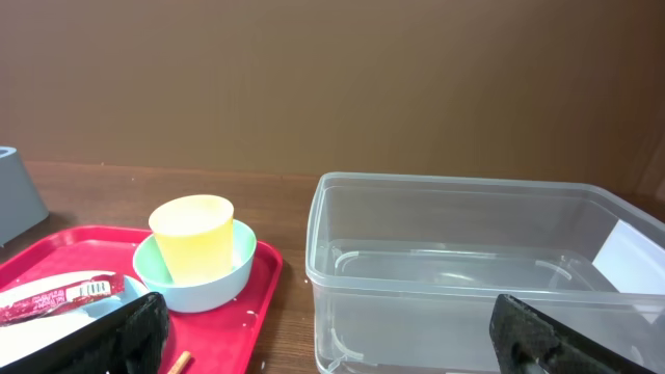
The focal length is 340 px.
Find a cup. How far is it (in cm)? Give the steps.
Position in the image: (190, 222)
Edge pixels: (156, 239), (232, 239)
Apparent size = 232 − 156 = 76 px
Real size ≈ 6.5 cm
Depth = focal length × real size ÷ apparent size = 340 × 6.5 ÷ 76 = 29.1 cm
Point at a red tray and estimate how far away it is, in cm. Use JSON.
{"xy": [215, 334], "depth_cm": 30.1}
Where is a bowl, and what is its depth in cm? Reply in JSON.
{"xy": [190, 297], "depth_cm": 30.1}
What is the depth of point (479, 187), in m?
0.37
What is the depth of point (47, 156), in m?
0.66
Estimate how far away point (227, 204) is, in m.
0.33
